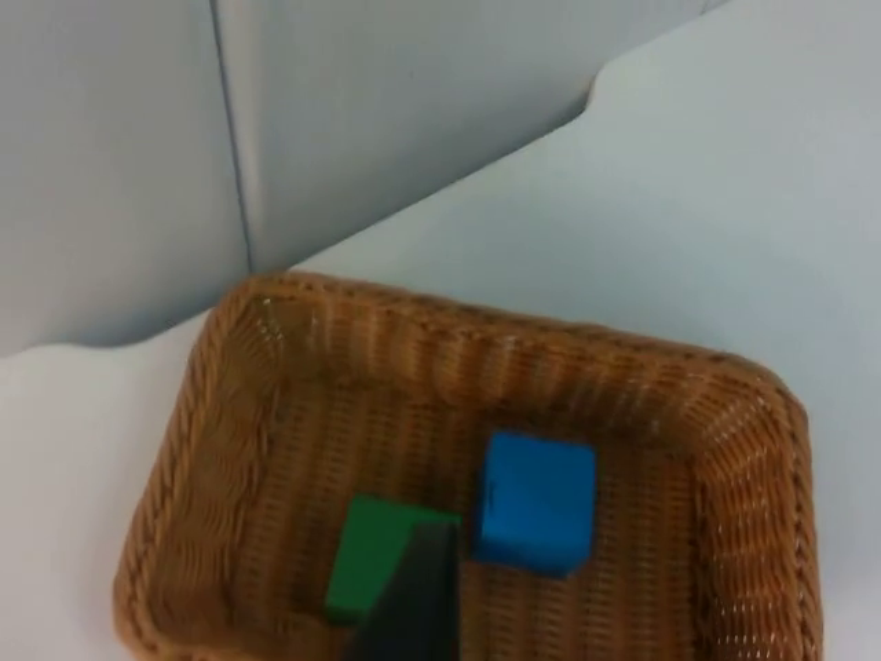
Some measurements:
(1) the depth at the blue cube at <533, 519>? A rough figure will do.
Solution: Looks like 38 centimeters.
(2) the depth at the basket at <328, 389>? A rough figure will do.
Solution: Looks like 45 centimeters.
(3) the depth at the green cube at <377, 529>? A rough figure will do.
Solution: Looks like 37 centimeters.
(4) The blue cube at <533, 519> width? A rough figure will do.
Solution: That'd be about 5 centimeters.
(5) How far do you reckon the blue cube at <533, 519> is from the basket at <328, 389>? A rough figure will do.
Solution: Approximately 14 centimeters.
